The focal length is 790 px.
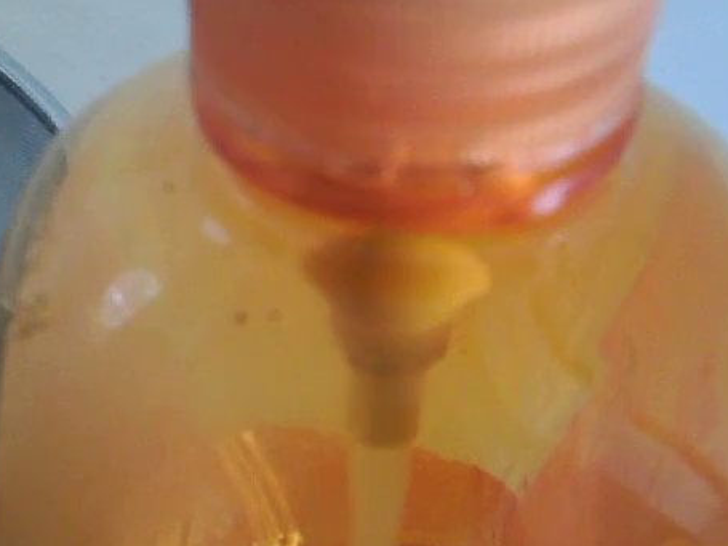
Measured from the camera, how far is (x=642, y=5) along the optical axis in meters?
0.398

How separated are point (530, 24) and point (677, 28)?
0.076 metres

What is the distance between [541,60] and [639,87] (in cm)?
6.2

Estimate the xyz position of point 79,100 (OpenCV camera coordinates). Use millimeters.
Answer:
(-115, -70, 323)

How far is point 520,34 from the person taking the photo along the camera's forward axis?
396mm

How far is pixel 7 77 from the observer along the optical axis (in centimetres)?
21.6

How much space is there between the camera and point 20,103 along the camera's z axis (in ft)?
0.717

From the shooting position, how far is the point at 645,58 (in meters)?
0.416

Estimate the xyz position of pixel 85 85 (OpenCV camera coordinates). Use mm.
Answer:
(-113, -76, 327)

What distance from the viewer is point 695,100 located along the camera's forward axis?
0.424 meters

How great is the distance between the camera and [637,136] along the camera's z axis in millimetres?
433

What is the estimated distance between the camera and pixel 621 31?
0.406m

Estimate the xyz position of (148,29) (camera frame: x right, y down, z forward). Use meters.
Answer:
(-0.096, -0.108, 0.354)

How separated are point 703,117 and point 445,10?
0.518 feet

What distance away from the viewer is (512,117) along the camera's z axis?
1.342ft
